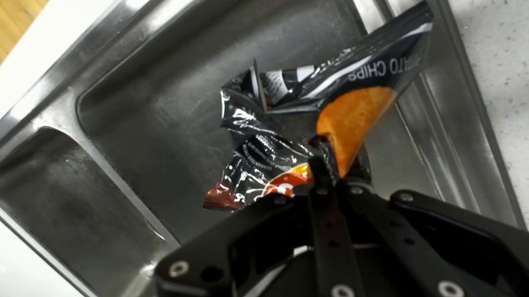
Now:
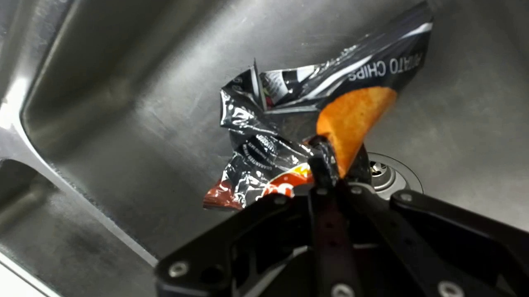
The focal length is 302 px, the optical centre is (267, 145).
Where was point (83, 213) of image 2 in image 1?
[76, 183]
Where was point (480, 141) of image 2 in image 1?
[386, 155]
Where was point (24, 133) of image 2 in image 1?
[75, 112]
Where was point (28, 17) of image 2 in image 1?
[114, 45]
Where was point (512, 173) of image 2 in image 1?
[404, 179]
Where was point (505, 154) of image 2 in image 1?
[400, 166]
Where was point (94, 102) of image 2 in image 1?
[123, 95]
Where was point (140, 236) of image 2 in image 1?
[145, 198]
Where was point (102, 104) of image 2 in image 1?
[127, 97]
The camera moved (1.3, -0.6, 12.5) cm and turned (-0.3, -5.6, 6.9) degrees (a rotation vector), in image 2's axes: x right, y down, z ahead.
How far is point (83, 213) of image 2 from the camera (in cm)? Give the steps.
Match in image 1: (76, 183)
Lens distortion: small
Corrected for the turn = (76, 183) rotated by (0.3, 5.6, -6.9) degrees = (121, 199)
Disparity in x = 121 - 83 = 38 px
Pixels from centre = 121 - 267 = -146 px
Depth = (focal length * move right - pixels from centre * move ahead) / disparity = (302 * 1.3 - (-146) * 12.5) / 38 = (392.6 - (-1825)) / 38 = 2217.6 / 38 = 58.4 cm
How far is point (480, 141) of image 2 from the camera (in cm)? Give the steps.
Match in image 1: (386, 155)
Lens distortion: small
Corrected for the turn = (386, 155) rotated by (0.3, 5.6, -6.9) degrees = (422, 137)
Disparity in x = 422 - 480 = -58 px
Pixels from centre = 422 - 267 = 155 px
Depth = (focal length * move right - pixels from centre * move ahead) / disparity = (302 * 1.3 - 155 * 12.5) / (-58) = (392.6 - 1937.5) / (-58) = -1544.9 / (-58) = 26.6 cm
